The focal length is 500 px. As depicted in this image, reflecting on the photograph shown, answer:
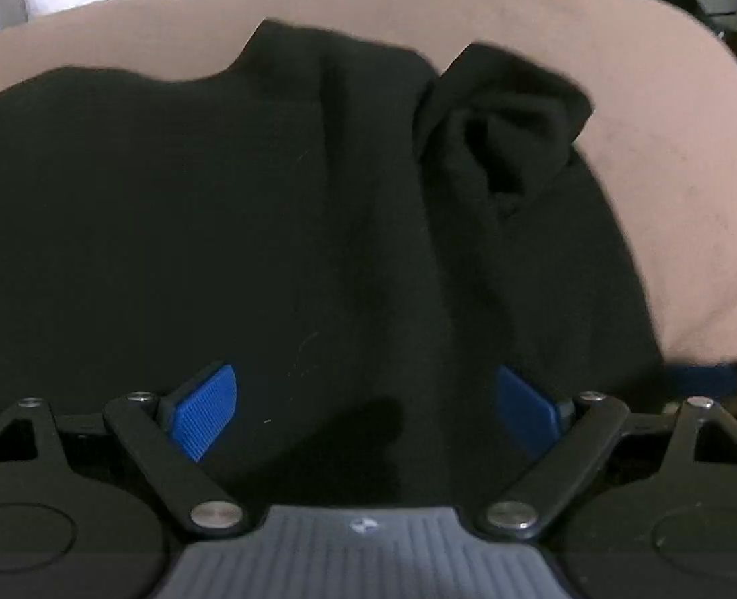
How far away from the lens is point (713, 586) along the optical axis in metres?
0.04

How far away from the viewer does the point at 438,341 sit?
0.764 feet

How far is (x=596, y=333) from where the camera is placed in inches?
9.28

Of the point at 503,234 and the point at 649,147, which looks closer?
the point at 503,234

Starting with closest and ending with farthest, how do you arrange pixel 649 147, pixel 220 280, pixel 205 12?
pixel 220 280 < pixel 649 147 < pixel 205 12

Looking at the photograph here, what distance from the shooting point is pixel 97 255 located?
0.25 meters

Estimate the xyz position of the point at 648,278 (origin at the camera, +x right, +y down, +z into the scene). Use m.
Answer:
(0.169, -0.009, 0.266)

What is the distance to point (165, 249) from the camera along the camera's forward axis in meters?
0.25

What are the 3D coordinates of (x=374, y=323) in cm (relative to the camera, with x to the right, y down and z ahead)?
(0.3, 1.1, 23.7)

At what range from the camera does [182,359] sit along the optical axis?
0.23m

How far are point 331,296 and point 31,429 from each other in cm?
17.5

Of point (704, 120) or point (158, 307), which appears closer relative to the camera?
point (158, 307)

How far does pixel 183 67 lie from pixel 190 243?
0.19 metres

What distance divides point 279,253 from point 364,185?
0.06 meters

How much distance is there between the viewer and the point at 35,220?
0.25 m

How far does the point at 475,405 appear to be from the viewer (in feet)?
0.72

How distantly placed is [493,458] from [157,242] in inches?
8.02

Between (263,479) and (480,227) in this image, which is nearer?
(263,479)

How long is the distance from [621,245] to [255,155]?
0.22 meters

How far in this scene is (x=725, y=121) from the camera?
0.36 meters

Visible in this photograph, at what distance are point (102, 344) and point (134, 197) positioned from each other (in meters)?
0.09

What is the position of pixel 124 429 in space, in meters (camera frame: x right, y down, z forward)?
(-0.046, 0.026, 0.085)

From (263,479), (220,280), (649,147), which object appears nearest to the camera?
(263,479)
